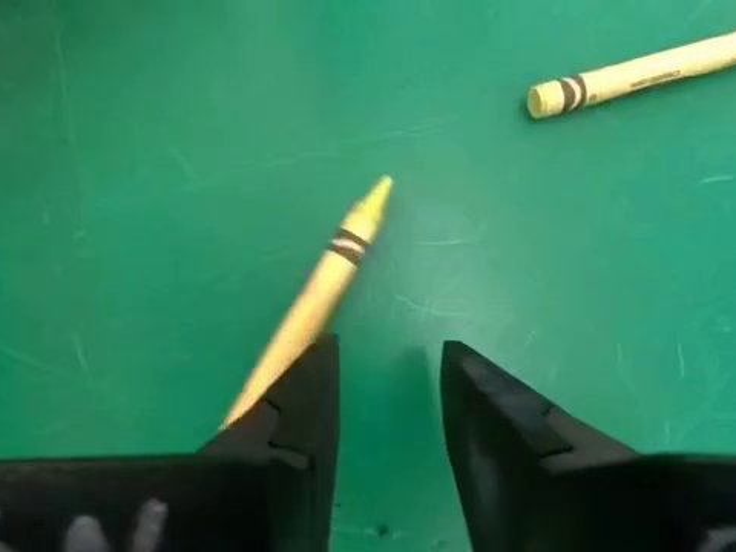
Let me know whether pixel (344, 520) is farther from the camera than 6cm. Yes
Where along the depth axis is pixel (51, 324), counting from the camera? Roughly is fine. 13cm
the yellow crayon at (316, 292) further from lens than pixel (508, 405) Yes
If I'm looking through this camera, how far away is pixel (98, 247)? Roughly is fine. 13cm
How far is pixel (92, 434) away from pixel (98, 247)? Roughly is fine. 5cm
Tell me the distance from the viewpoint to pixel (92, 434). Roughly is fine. 13cm
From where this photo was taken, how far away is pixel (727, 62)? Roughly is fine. 14cm
